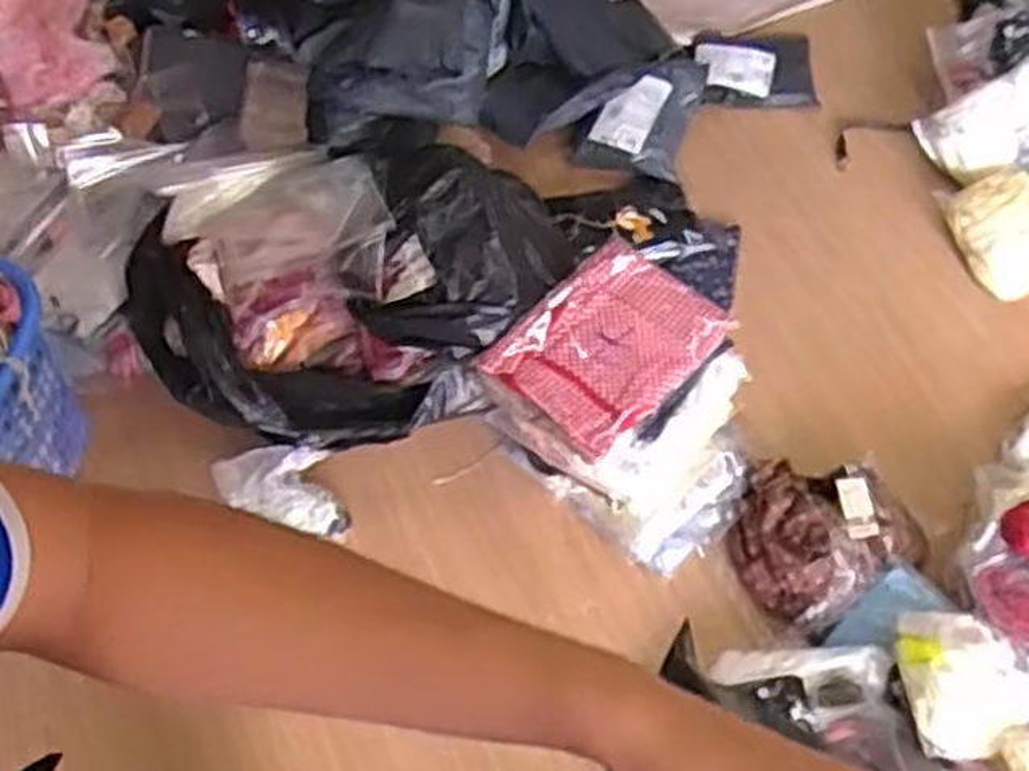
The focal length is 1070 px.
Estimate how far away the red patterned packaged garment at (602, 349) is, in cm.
151.3
